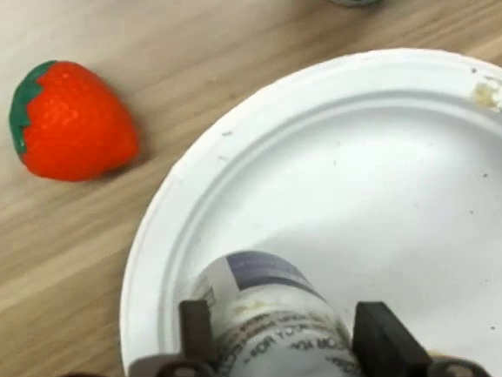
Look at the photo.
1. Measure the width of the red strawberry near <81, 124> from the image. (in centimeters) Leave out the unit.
4.4
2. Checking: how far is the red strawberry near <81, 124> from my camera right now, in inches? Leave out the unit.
9.1
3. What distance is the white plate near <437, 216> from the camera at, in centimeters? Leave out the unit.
27.6
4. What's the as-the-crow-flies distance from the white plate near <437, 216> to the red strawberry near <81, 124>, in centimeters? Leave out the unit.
15.7
